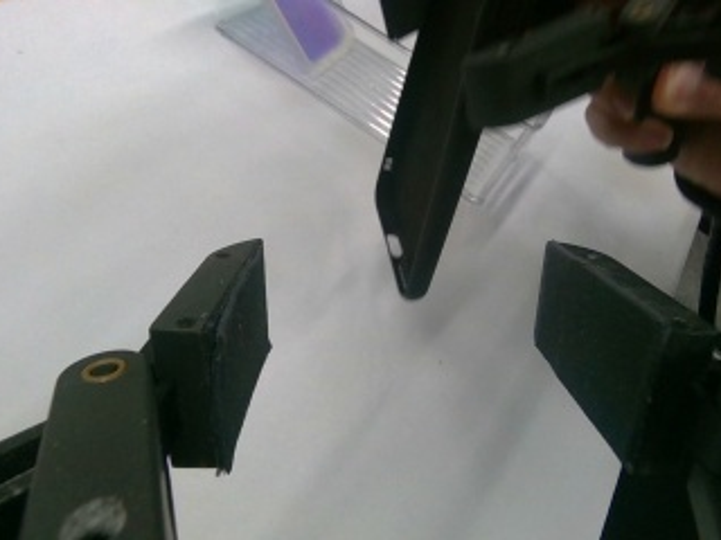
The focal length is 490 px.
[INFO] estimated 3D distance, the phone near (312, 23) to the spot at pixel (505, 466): 34.3 cm
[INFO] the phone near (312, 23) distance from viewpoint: 38.3 cm
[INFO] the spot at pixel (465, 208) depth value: 34.8 cm
